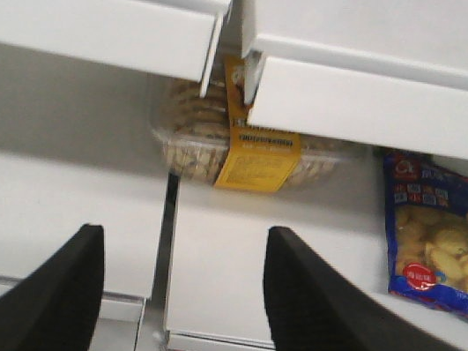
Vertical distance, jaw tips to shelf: 287 mm
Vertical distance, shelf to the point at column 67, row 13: 286 mm
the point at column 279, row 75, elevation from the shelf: 291 mm
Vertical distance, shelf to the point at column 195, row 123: 87 mm
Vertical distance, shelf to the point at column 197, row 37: 286 mm
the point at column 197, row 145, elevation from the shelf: 79 mm
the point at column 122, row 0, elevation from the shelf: 296 mm
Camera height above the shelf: 395 mm
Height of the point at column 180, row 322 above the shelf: 0 mm
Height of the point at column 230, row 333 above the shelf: 0 mm
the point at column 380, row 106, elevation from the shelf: 286 mm
